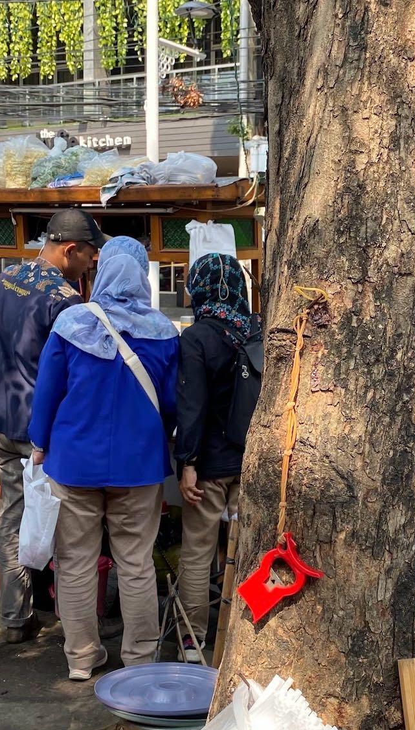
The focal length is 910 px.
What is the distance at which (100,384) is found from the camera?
13.8 ft

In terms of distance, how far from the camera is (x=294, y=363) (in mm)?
1749

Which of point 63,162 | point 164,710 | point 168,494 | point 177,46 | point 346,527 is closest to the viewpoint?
point 346,527

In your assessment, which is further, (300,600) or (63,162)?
(63,162)

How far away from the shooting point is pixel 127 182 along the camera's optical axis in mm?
8070

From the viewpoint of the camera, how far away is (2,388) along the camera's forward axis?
4947 millimetres

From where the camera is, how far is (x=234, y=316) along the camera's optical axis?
446cm

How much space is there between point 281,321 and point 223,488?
284cm

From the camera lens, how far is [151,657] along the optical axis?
14.3ft

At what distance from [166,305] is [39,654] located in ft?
27.5

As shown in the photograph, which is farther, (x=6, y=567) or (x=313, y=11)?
(x=6, y=567)

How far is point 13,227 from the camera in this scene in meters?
9.00

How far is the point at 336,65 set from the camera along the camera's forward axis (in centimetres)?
179

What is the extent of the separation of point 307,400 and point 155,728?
1595 millimetres

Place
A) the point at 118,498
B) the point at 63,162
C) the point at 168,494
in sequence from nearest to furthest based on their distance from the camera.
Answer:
the point at 118,498, the point at 168,494, the point at 63,162

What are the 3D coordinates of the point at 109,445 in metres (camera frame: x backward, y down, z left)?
(-4.18, 0.37, 0.44)

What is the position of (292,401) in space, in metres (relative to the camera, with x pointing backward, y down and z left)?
(-1.73, 0.07, -0.16)

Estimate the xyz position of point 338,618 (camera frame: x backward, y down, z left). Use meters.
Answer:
(-1.63, 0.45, -0.23)

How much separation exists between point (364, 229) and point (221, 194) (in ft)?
19.6

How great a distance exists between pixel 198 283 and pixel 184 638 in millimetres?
1855

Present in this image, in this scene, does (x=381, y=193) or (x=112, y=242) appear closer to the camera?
(x=381, y=193)

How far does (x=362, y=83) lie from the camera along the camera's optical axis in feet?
5.74

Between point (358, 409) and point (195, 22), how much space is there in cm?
1685
